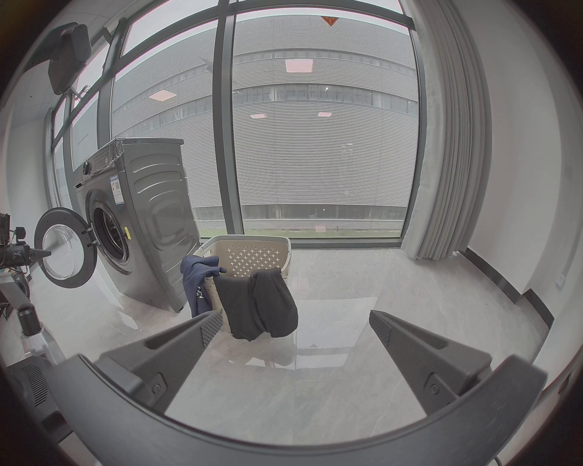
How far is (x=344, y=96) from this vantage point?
851 mm

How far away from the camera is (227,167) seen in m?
0.966

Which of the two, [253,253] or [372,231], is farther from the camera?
[372,231]

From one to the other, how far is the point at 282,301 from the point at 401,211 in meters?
1.303

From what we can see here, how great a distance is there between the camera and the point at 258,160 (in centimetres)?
107.2

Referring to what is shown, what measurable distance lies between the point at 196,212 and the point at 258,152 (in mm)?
742

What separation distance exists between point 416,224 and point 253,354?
1281 mm

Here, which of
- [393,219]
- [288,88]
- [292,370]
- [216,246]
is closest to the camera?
[292,370]

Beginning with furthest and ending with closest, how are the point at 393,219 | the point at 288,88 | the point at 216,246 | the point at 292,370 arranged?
the point at 393,219, the point at 288,88, the point at 216,246, the point at 292,370

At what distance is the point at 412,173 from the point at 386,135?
39.0 centimetres

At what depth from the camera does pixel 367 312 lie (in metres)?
0.692

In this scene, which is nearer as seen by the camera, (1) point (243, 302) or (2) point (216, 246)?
(1) point (243, 302)

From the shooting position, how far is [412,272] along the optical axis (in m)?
0.929

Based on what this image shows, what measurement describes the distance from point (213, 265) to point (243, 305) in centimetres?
18.8

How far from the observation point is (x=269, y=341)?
581 millimetres

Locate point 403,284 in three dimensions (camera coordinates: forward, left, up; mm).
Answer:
(839, -699, -327)

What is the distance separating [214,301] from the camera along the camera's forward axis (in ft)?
1.754

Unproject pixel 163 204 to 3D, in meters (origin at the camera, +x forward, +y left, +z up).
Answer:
(0.589, 0.585, 0.130)

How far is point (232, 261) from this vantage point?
764 mm

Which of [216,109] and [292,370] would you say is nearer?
[292,370]

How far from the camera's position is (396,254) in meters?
1.152

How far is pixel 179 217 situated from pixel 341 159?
3.615 feet

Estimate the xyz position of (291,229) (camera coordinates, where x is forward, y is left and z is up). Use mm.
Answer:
(1309, 5, 26)
